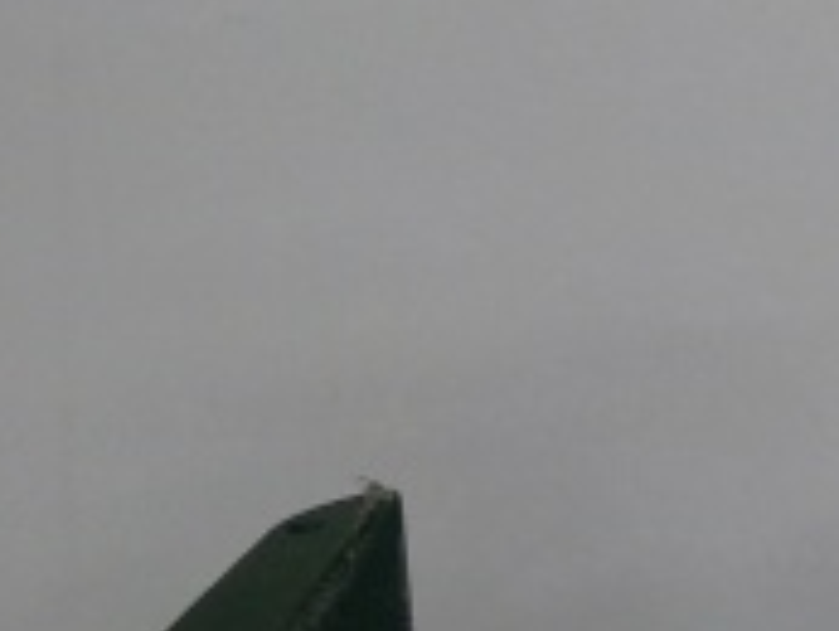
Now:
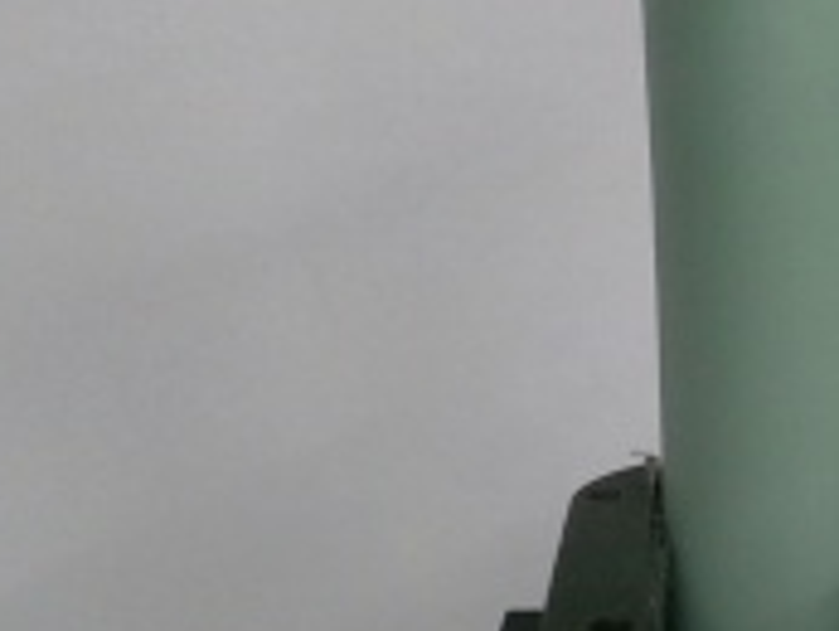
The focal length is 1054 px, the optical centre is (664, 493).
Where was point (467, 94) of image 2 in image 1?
out of view
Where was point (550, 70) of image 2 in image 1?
out of view
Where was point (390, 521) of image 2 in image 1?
out of view
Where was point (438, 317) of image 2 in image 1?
out of view
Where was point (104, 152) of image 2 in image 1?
out of view
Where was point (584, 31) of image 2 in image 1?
out of view
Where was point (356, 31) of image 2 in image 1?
out of view
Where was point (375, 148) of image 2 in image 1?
out of view
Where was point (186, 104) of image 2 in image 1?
out of view
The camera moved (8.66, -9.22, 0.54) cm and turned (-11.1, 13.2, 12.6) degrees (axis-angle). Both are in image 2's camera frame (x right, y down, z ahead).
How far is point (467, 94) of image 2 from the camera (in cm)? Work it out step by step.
In image 1: out of view, so can't triangulate
Estimated depth ≈ 25.7 cm
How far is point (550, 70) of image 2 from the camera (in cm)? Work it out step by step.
In image 1: out of view, so can't triangulate
Estimated depth ≈ 26.6 cm
